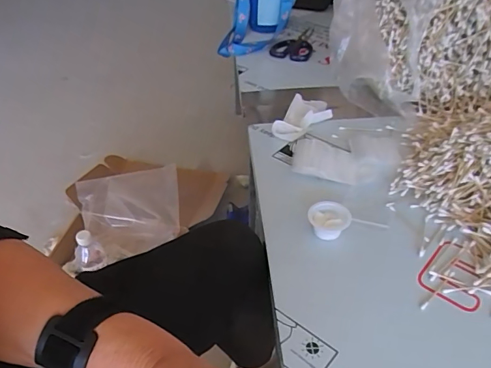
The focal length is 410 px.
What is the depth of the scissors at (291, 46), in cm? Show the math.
Edge pixels: (268, 51), (313, 31)
Real size across the view ~ 11.4 cm
Size in the image = sqrt((313 - 268)**2 + (51 - 31)**2) = 49 px
Depth = focal length * real size / size in the image = 410 * 11.4 / 49 = 95.4 cm
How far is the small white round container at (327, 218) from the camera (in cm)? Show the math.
Edge pixels: (307, 218), (352, 218)
Real size across the view ~ 5.9 cm
Size in the image = 352 - 307 = 45 px
Depth = focal length * real size / size in the image = 410 * 5.9 / 45 = 53.8 cm
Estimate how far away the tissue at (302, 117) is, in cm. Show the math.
Edge pixels: (273, 134), (326, 103)
Real size across the view ~ 10.8 cm
Size in the image = sqrt((326 - 273)**2 + (134 - 103)**2) = 61 px
Depth = focal length * real size / size in the image = 410 * 10.8 / 61 = 72.6 cm
